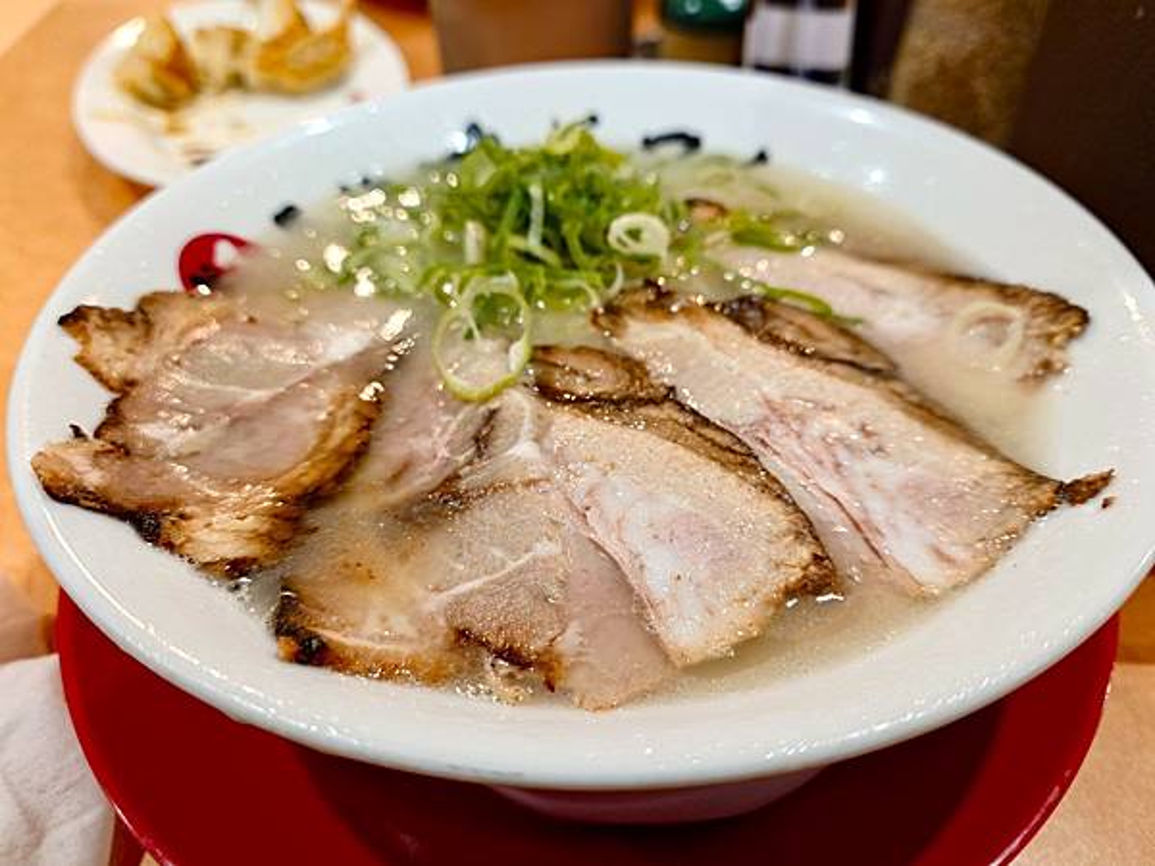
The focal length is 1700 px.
* **grip width for the chopped green onion @ <476, 347>:** 18 mm
* **range to the chopped green onion @ <476, 347>:** 313 mm
